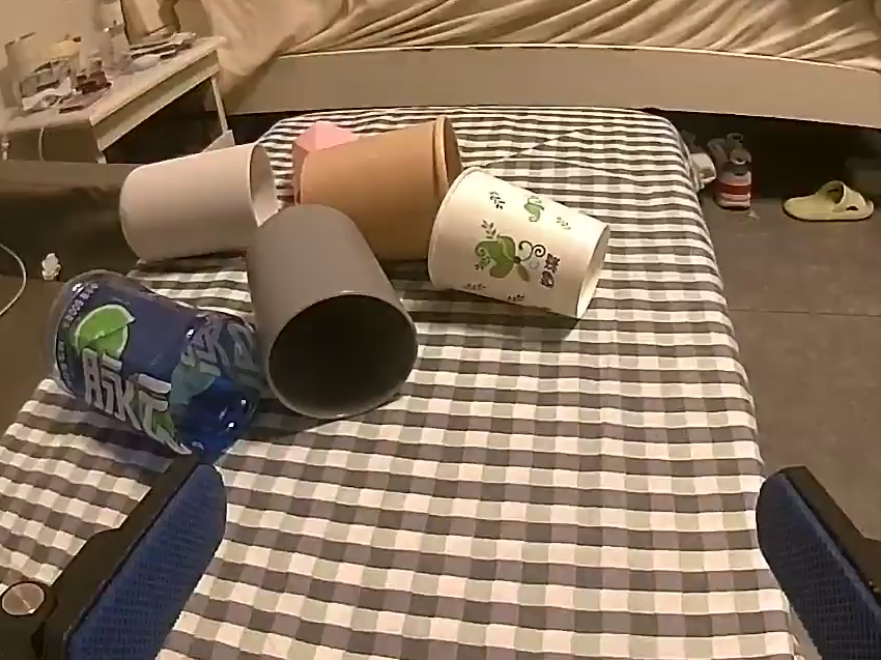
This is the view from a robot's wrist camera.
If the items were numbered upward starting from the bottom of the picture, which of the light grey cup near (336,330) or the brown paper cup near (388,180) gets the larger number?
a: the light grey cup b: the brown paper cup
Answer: b: the brown paper cup
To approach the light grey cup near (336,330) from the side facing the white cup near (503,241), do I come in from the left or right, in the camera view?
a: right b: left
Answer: a: right
